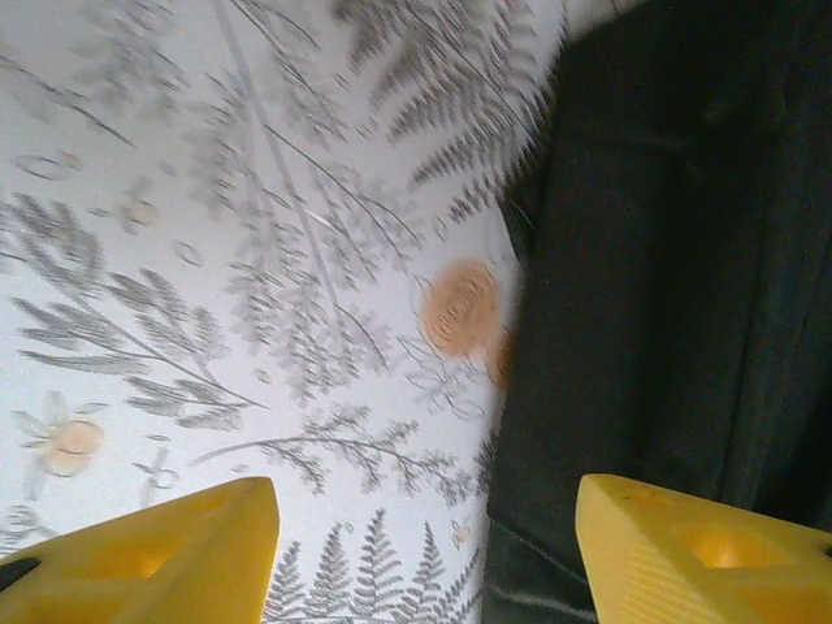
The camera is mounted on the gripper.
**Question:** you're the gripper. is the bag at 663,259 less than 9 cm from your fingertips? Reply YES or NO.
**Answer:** NO

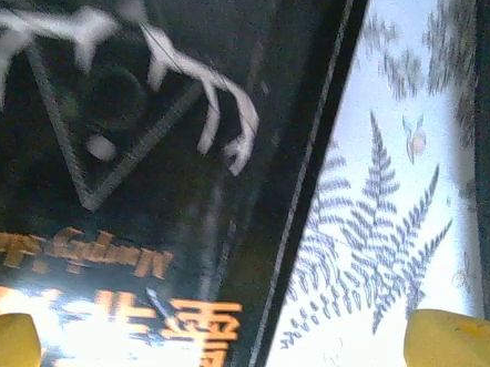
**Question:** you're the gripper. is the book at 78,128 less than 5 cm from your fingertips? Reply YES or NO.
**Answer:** NO

